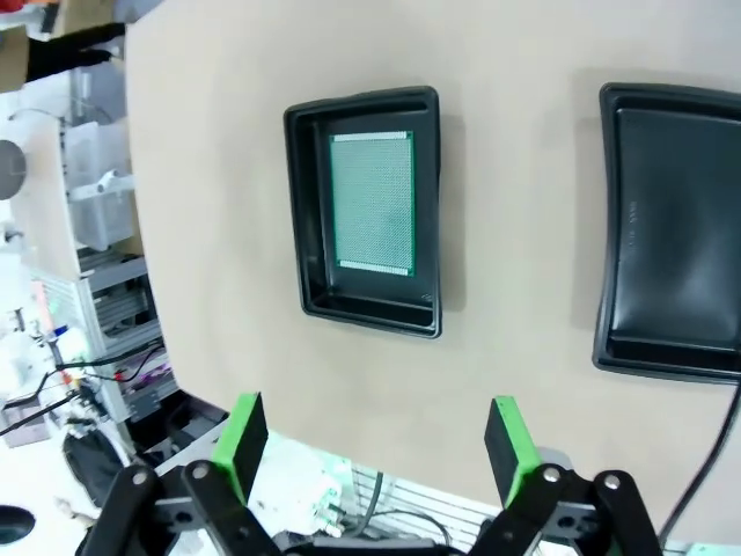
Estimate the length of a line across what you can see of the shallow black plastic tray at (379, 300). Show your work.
True size ≈ 19.0 cm
Opposite edges: (361, 94), (363, 325)
Size in the image = √((363 - 361)² + (325 - 94)²) = 231 px
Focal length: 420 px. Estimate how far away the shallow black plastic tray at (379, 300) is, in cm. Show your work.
Distance = focal length × true size / size in the image = 420 × 19.0 / 231 = 34.5 cm
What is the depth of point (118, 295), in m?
2.001
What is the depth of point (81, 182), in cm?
143.3
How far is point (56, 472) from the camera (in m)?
1.926
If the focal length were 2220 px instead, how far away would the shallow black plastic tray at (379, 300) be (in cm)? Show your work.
Distance = focal length × true size / size in the image = 2220 × 19.0 / 231 = 182.6 cm
